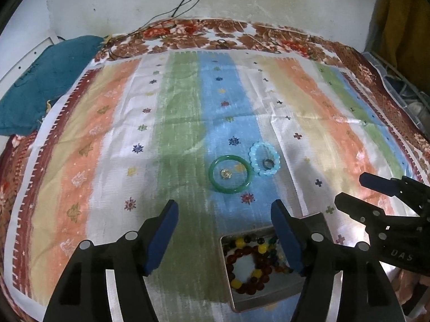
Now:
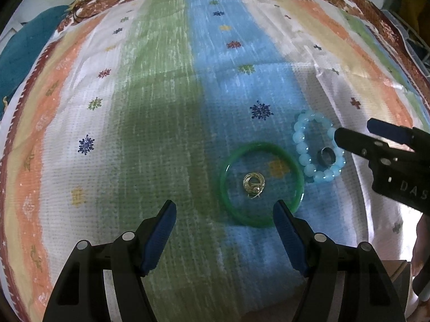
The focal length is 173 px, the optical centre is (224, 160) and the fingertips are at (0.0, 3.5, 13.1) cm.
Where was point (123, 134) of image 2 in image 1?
[162, 146]
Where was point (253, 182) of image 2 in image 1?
[226, 173]
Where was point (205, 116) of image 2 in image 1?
[206, 142]
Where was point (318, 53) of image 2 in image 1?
[278, 107]
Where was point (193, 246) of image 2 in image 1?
[193, 198]
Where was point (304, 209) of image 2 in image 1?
[253, 188]
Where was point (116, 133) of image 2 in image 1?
[158, 145]
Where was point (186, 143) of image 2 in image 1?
[195, 153]
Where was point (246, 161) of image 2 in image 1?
[224, 163]
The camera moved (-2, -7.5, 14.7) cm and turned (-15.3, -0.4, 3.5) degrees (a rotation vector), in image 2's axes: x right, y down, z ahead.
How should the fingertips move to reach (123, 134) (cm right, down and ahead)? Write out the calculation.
Same point in image 1: (162, 146)
Lens distortion: too large to triangulate
Estimated depth ≈ 14.7 cm
Right of the camera ≈ -9.9 cm
Down from the camera ≈ -2.5 cm
Offset = (right, down, depth) − fingertips = (-9.9, -2.5, 14.7) − (0.0, 3.5, 13.1) = (-9.9, -6.0, 1.6) cm
Would closing now pinch that exact spot? no
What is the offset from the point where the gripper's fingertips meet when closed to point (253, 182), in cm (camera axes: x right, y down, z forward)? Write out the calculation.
Same point in image 1: (226, 173)
Lens distortion: small
Corrected for the turn = (226, 173) rotated by (15.3, 0.4, -3.5) degrees = (227, 126)
Shift in y = 126 − 182 = -56 px
Pixels from centre = 126 − 160 = -34 px
Depth = (focal length × move down − pixels from centre × move ahead) / shift = (173 × (-7.5) − (-34) × 14.7) / (-56) = (-1297.5 − (-499.8)) / (-56) = -797.7 / (-56) = 14.2 cm
Right of the camera = (x − centre x) × depth / focal length = (253 − 224) × 14.2 / 173 = 2.4 cm
Down from the camera = (y − centre y) × depth / focal length = (182 − 160) × 14.2 / 173 = 1.8 cm
Offset = (right, down, depth) − fingertips = (2.4, 1.8, 14.2) − (0.0, 3.5, 13.1) = (2.4, -1.7, 1.1) cm
Would closing now pinch that exact spot? no
